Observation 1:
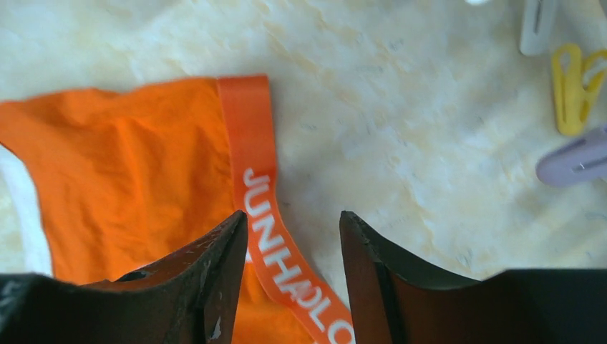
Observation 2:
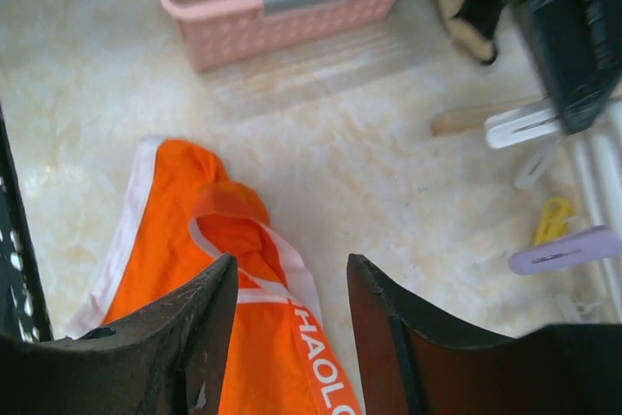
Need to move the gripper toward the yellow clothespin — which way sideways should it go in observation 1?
right
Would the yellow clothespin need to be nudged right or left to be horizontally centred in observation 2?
left
